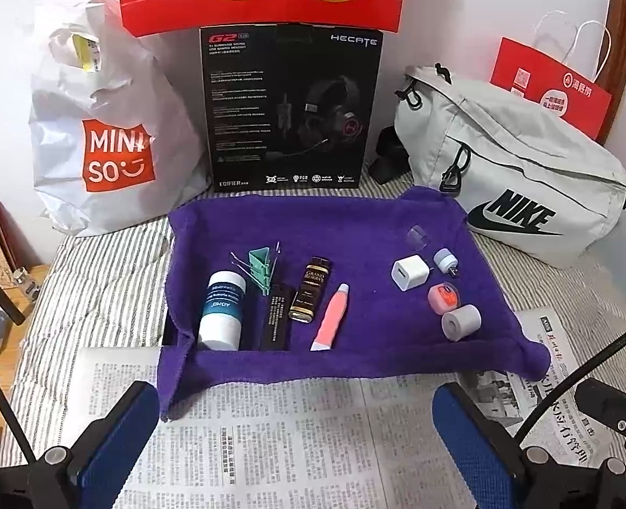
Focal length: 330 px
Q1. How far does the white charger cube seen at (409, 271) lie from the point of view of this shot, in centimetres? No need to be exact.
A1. 33 centimetres

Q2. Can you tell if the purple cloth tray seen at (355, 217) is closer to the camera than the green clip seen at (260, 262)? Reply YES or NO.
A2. NO

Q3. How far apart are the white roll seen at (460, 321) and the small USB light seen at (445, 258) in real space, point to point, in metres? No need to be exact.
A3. 0.09 metres

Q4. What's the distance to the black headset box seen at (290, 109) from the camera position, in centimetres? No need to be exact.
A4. 38 centimetres

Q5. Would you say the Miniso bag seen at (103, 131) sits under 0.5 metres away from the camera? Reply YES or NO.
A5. YES

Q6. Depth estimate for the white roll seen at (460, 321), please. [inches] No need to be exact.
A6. 11 inches

